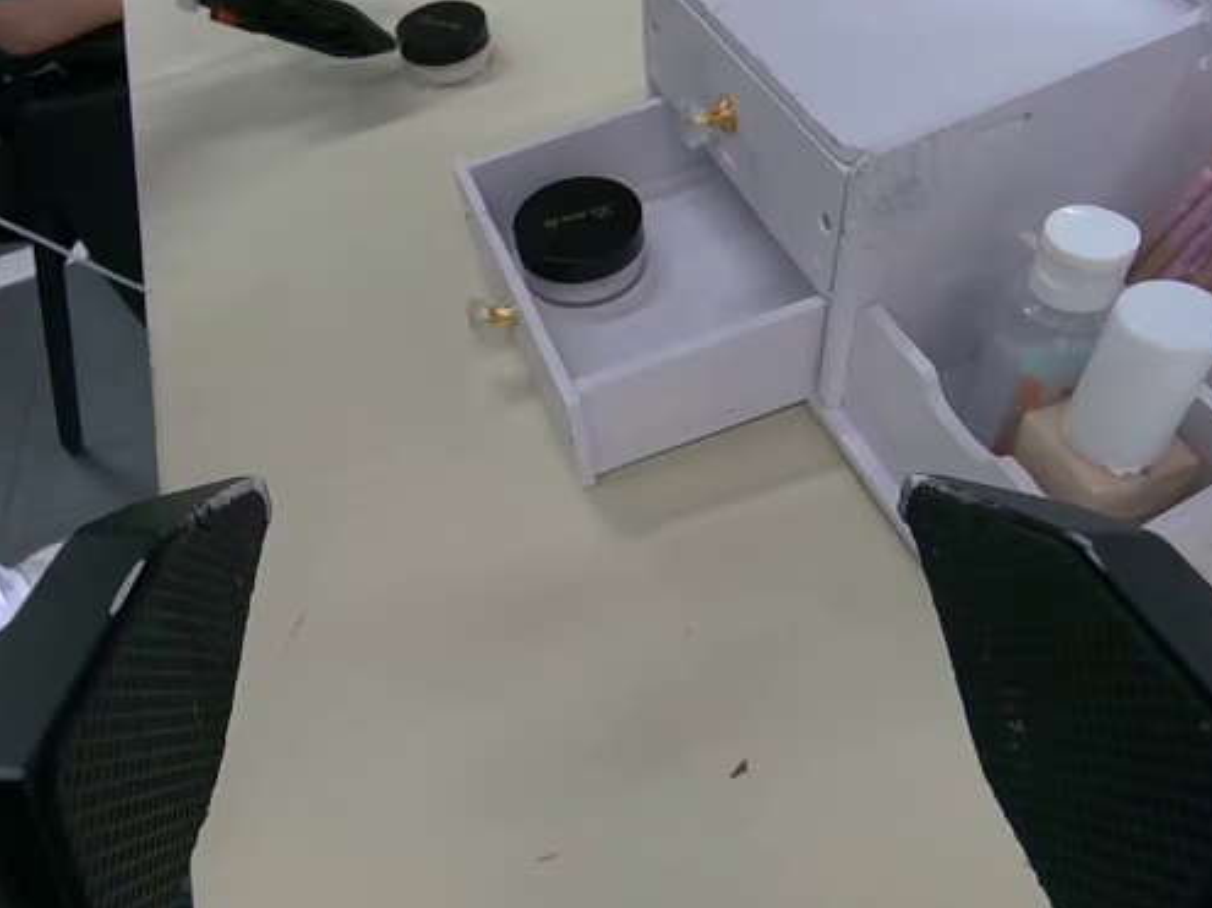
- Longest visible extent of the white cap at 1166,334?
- 4.8 cm.
